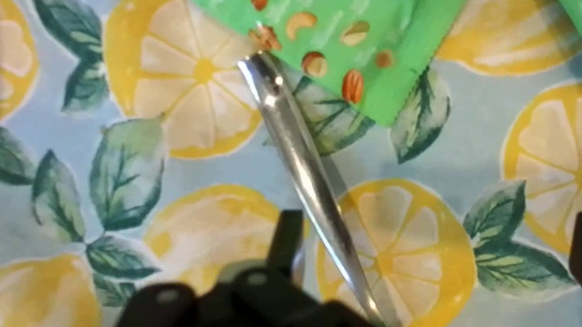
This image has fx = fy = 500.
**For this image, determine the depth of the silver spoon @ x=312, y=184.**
22.2 cm.

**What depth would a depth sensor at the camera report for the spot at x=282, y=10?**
20.6 cm.

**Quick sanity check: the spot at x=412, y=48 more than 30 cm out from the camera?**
No.

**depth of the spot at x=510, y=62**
20.2 cm.

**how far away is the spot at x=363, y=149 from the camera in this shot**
22.1 cm.

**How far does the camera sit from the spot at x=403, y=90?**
21.0 cm.

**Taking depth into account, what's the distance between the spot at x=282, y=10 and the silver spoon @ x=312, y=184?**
7.4 cm.

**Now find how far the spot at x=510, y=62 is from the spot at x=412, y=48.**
4.2 cm.

